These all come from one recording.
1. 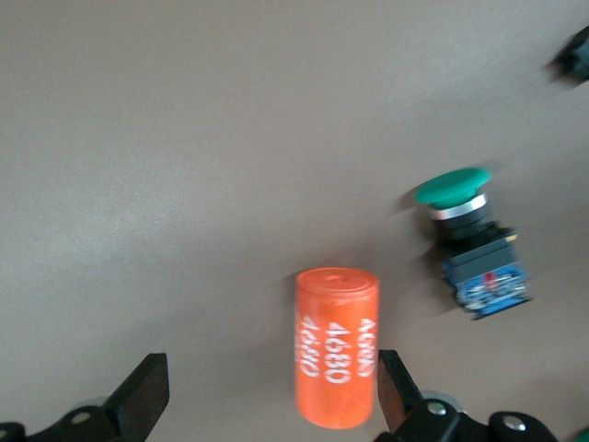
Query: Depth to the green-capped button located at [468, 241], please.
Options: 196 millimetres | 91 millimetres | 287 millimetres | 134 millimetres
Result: 196 millimetres
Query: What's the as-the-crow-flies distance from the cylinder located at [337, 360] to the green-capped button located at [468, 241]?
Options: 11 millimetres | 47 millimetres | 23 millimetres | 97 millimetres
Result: 97 millimetres
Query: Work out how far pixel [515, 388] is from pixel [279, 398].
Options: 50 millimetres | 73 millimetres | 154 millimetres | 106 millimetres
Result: 154 millimetres
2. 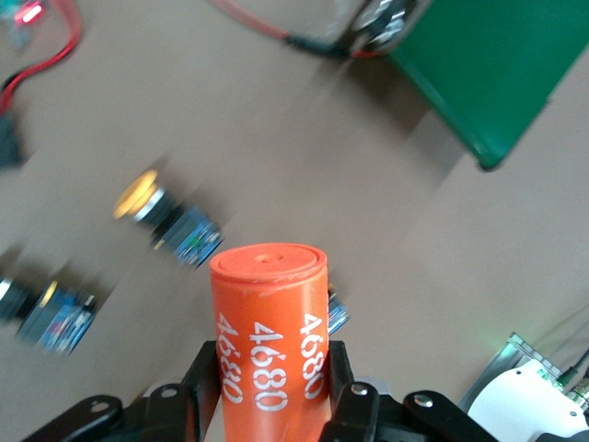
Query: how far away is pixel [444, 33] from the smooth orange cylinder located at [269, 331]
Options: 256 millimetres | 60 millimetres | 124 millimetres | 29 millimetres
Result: 256 millimetres
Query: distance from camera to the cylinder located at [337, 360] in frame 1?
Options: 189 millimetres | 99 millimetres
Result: 189 millimetres
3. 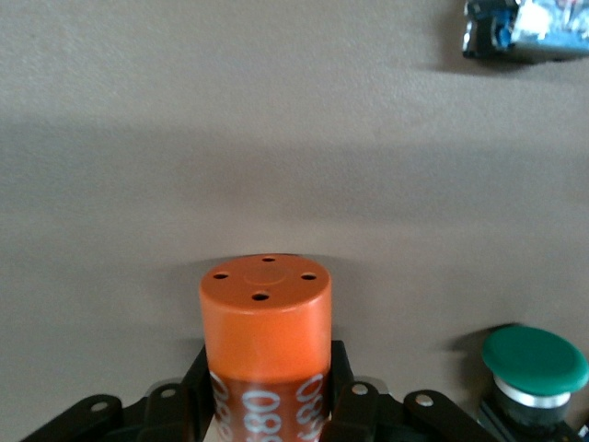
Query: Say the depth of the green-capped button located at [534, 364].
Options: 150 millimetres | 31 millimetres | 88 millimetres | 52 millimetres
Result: 150 millimetres
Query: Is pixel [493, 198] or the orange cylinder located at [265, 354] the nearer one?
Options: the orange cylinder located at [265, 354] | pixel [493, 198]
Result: the orange cylinder located at [265, 354]
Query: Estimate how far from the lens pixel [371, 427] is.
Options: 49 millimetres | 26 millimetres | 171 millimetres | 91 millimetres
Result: 91 millimetres
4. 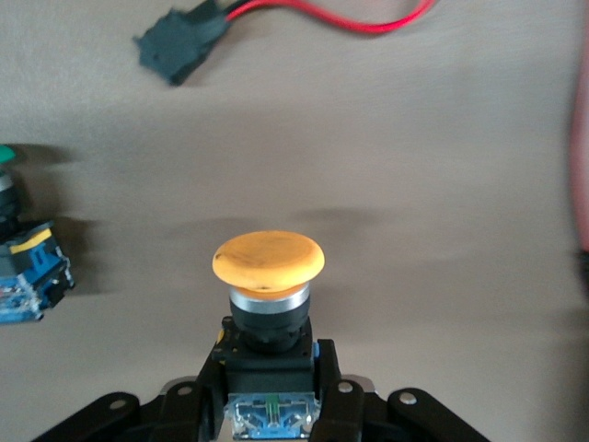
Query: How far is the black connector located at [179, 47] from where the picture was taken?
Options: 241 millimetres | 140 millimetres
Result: 140 millimetres
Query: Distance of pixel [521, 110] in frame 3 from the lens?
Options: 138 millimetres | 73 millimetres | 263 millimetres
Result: 138 millimetres
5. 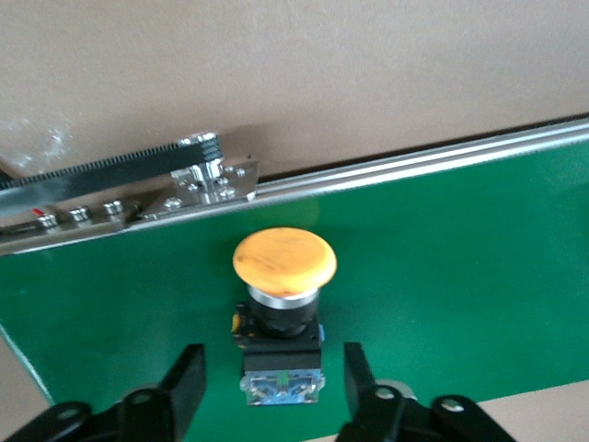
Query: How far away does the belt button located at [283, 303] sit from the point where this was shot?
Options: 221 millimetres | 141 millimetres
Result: 141 millimetres
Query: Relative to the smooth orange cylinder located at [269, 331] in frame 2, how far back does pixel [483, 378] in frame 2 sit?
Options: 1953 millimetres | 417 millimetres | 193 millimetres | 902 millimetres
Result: 417 millimetres
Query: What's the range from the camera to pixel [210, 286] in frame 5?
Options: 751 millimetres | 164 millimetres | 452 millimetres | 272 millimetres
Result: 164 millimetres
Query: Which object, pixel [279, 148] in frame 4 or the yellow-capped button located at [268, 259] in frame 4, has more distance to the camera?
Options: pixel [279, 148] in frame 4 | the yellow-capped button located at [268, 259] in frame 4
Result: pixel [279, 148] in frame 4
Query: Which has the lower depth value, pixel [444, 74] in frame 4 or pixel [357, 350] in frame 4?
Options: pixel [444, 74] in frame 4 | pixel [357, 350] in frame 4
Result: pixel [444, 74] in frame 4
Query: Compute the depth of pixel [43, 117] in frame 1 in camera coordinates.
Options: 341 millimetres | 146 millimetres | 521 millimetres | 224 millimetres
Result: 224 millimetres
